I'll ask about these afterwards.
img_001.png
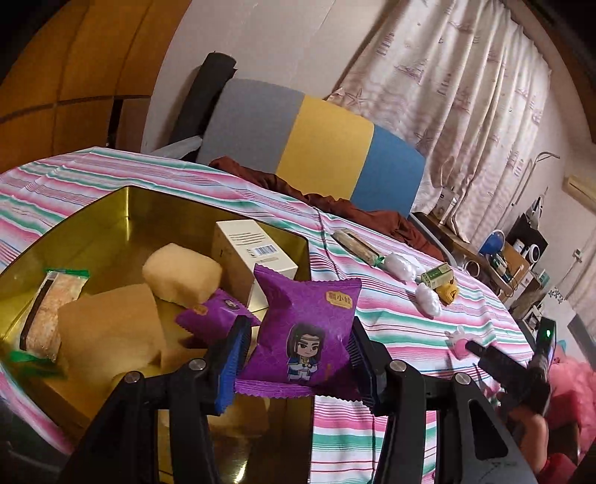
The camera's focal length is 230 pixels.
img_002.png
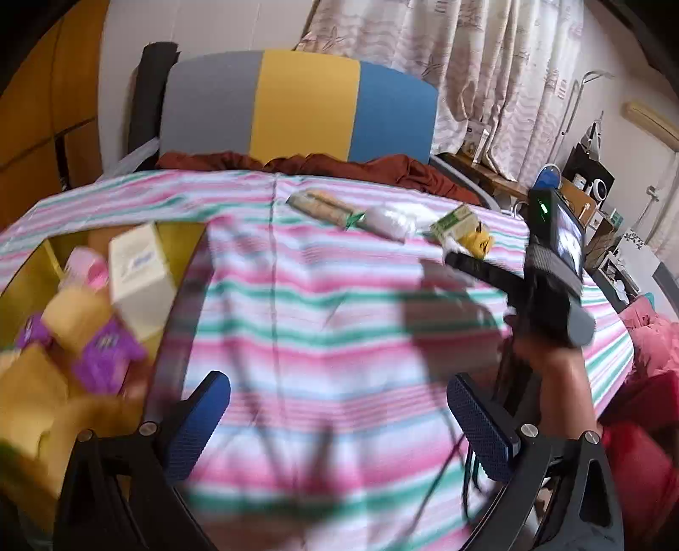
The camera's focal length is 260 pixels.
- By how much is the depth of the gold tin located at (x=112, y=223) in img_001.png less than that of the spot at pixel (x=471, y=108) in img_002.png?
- 70.9 cm.
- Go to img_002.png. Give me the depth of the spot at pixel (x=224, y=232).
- 28.2 cm.
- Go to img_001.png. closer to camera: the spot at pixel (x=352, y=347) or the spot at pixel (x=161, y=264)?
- The spot at pixel (x=352, y=347).
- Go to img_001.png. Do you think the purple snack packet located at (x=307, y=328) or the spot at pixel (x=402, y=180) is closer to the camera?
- The purple snack packet located at (x=307, y=328).
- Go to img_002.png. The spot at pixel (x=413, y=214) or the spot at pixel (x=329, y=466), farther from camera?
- The spot at pixel (x=413, y=214).
